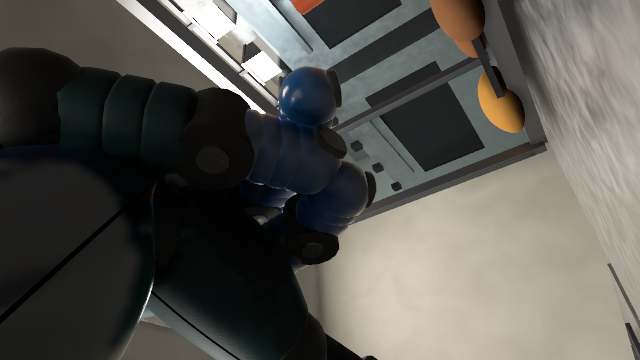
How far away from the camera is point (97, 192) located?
0.221 feet

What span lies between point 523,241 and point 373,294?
129.7cm

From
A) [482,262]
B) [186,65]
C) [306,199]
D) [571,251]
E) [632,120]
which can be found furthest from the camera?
[186,65]

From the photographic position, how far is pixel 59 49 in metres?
2.473

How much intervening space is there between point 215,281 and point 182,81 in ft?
11.663

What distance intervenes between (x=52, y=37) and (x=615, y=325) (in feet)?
12.787

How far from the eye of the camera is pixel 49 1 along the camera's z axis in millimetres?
2545

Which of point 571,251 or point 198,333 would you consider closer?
point 198,333

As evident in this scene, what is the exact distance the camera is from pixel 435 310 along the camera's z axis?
10.184 ft

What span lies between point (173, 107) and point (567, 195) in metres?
3.414

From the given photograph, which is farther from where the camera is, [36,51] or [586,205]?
[586,205]

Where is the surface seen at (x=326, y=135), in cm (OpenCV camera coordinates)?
(0.1, -1.0, 9.1)

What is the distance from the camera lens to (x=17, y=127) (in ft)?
0.230

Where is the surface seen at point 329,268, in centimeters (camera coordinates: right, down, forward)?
(9.4, 87.4, 390.9)

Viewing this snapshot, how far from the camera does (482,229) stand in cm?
319.1

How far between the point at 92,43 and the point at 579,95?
118.17 inches

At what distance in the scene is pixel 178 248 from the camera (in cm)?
7.9

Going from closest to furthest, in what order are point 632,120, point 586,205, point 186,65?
point 632,120 → point 586,205 → point 186,65

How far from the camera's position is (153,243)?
0.247 feet

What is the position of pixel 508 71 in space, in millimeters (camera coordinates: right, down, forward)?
(416, -240, 875)

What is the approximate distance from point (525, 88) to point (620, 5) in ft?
2.344

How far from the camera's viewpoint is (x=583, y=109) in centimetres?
54.6

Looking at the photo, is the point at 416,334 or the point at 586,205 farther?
the point at 416,334
